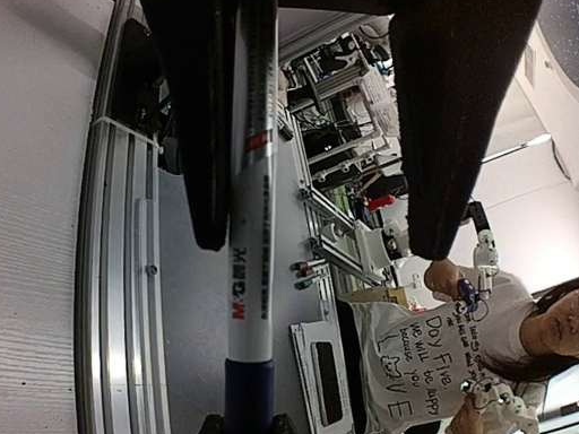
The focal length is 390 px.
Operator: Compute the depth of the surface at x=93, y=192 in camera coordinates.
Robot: around 14.1 inches
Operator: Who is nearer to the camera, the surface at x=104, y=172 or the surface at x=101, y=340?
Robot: the surface at x=101, y=340
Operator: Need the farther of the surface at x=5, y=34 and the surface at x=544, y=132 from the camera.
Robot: the surface at x=544, y=132
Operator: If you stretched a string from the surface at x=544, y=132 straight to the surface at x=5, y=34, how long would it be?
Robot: around 198.2 inches
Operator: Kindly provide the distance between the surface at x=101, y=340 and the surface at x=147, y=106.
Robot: around 11.8 inches
